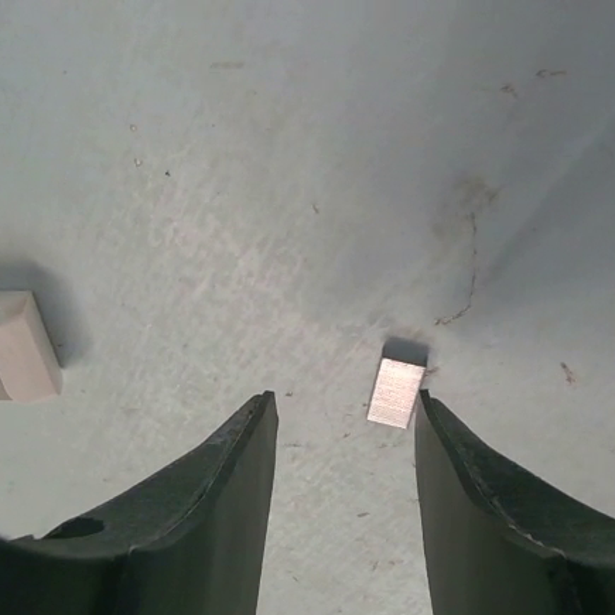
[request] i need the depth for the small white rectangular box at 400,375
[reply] 16.7cm
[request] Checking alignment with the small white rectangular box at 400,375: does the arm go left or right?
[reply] Right
